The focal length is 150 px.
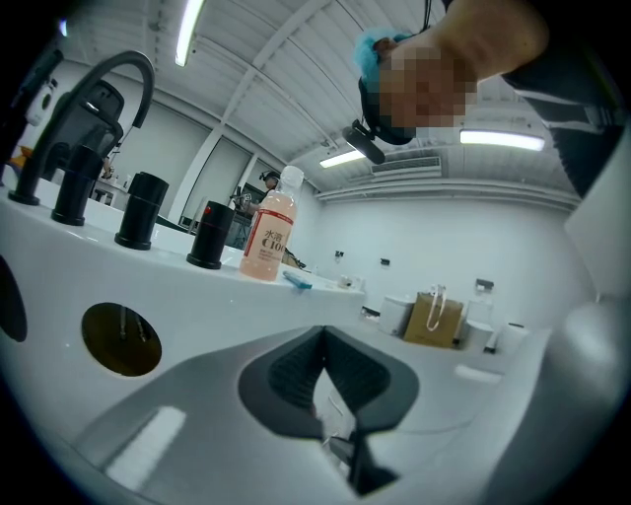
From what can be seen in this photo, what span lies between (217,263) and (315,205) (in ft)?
13.01

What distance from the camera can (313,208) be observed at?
3871 millimetres

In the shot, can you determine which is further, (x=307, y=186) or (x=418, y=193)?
(x=307, y=186)

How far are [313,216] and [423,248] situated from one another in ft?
8.87

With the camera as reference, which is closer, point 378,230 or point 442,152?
point 442,152

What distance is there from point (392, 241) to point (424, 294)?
1.30 m

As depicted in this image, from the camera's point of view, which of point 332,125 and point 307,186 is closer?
point 332,125

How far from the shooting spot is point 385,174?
2363 millimetres

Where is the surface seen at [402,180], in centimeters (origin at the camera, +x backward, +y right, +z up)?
(-229.7, 150.1, 129.6)

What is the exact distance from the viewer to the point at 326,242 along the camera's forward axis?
364.8cm

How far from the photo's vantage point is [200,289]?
14.3 centimetres

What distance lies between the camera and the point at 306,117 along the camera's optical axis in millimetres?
1862

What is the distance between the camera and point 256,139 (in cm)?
238.5

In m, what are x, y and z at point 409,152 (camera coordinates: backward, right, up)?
(-1.925, 1.478, 1.630)

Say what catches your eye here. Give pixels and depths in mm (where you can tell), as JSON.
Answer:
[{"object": "brown paper bag", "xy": [436, 319], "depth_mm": 1270}, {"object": "curved black spout", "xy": [133, 57]}]

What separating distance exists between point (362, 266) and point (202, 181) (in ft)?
11.41

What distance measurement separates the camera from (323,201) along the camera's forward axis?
410.0 centimetres

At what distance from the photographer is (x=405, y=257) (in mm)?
2397
